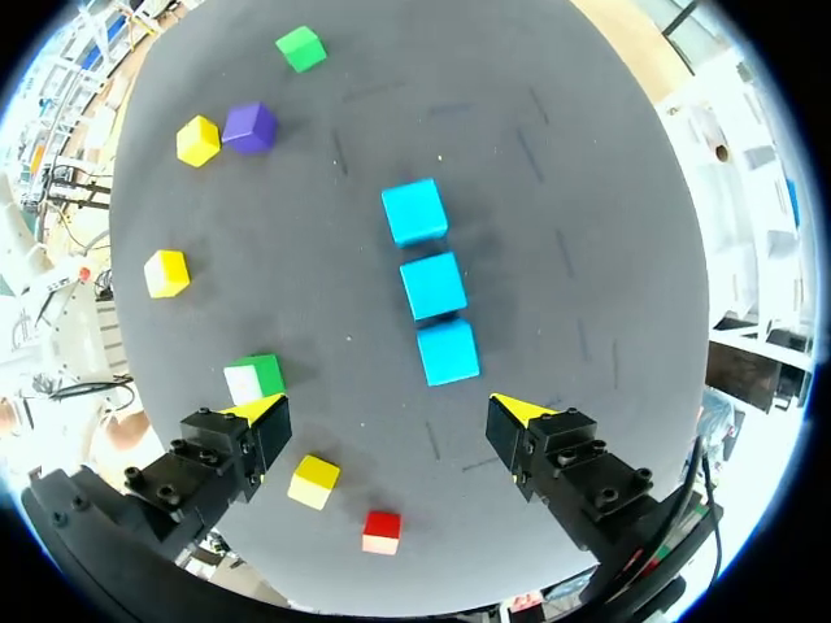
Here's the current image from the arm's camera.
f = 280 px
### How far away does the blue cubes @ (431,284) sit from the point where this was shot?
14.5 cm

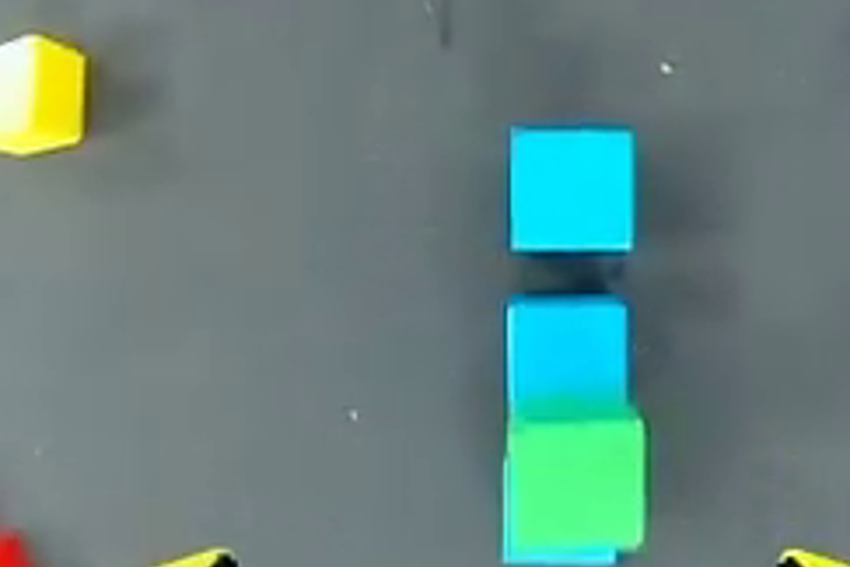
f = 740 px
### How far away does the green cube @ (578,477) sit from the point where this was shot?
15.5 cm

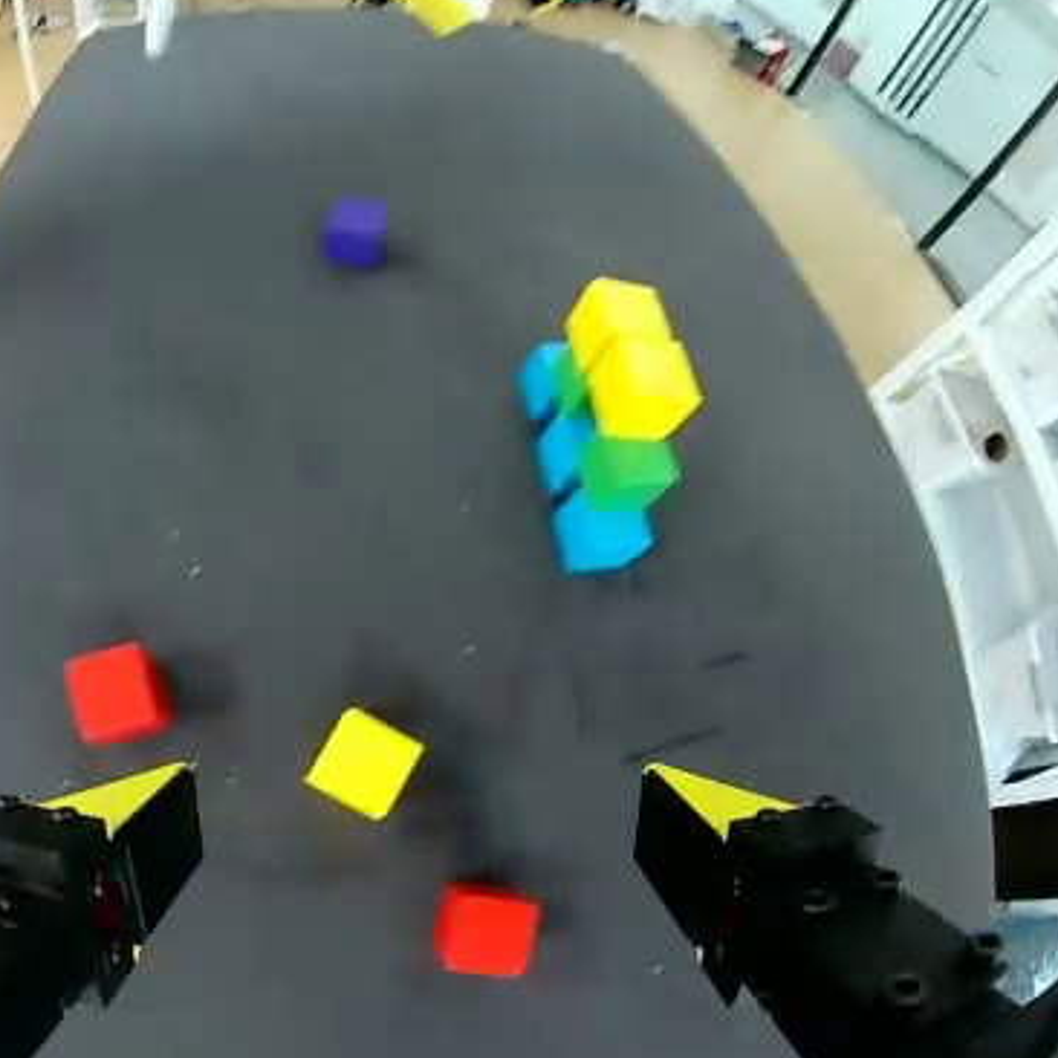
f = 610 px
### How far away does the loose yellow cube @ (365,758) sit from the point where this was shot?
20.7 cm

